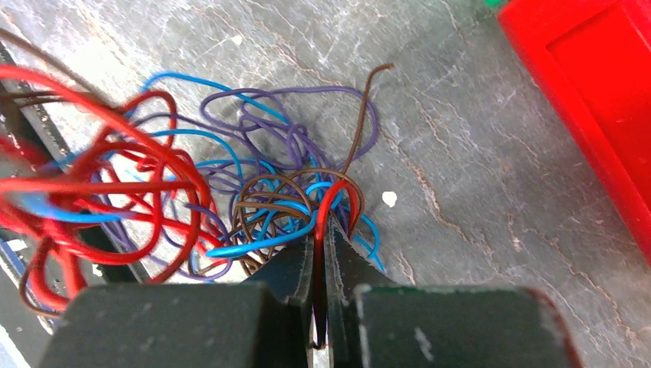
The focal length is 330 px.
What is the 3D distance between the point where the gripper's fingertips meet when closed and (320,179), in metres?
0.020

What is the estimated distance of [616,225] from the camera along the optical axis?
0.126 m

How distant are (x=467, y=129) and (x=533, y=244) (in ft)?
0.181

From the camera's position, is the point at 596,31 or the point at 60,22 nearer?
the point at 596,31

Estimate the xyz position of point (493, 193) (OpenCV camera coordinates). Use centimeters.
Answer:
(6.9, 0.4, 13.5)

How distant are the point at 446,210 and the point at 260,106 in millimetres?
95

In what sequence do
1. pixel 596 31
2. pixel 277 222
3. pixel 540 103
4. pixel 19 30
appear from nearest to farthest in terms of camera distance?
pixel 596 31, pixel 540 103, pixel 277 222, pixel 19 30

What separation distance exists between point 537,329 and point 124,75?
19.7 centimetres

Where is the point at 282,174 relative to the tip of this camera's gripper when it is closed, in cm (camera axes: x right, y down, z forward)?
(-1.9, -2.2, 1.1)

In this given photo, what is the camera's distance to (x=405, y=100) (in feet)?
0.445

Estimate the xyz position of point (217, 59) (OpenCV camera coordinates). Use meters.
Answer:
(-0.049, -0.058, 0.153)

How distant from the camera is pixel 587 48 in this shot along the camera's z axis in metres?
0.083

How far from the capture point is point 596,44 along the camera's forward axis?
0.081m

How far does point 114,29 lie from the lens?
0.164m

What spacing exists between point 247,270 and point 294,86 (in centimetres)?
9.5

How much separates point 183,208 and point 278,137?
71 millimetres

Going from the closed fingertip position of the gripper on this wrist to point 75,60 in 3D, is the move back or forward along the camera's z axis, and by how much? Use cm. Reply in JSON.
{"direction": "forward", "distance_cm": 2.6}

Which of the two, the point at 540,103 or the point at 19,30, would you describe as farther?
the point at 19,30

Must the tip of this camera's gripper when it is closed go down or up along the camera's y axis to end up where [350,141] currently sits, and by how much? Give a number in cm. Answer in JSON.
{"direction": "up", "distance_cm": 3.6}

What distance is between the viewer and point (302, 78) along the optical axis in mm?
145

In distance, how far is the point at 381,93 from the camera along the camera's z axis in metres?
0.137

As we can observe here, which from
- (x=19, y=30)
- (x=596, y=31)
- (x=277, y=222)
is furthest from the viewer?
(x=19, y=30)

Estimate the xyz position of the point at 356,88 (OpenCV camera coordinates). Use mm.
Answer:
(14, -41, 140)

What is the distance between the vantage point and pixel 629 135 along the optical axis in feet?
0.285

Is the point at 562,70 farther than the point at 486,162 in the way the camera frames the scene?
No

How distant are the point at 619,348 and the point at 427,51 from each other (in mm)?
145

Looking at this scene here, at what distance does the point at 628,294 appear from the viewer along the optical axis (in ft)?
0.429
